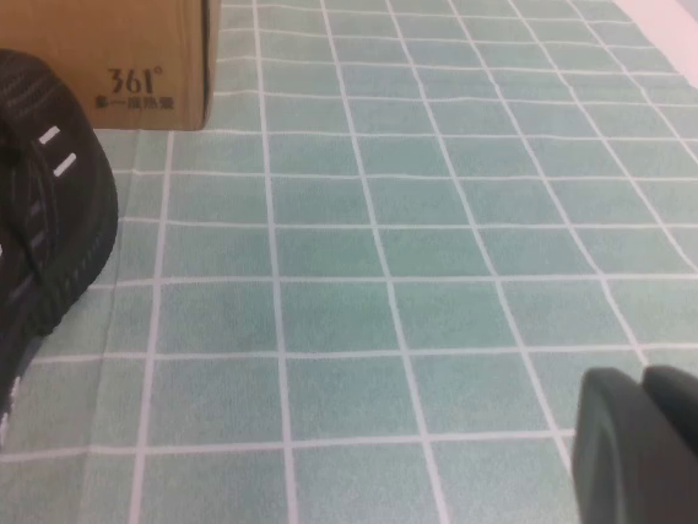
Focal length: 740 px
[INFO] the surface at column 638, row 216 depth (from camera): 371 mm.
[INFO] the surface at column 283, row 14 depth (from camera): 509 mm.
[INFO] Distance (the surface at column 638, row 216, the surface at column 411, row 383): 168 mm.
